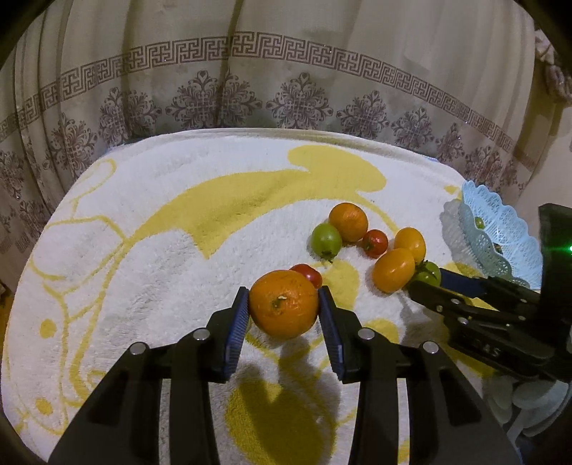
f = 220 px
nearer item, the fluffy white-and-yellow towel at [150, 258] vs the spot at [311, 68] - the fluffy white-and-yellow towel at [150, 258]
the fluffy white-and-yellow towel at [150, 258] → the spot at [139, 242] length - 2.3 centimeters
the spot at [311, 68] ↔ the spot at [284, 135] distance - 15.7 centimeters
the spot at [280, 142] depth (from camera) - 34.1 centimeters
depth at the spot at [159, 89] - 29.2 centimeters
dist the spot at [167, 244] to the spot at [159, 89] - 33.1 centimeters
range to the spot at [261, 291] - 10.8 centimeters
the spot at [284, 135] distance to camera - 35.2 centimeters
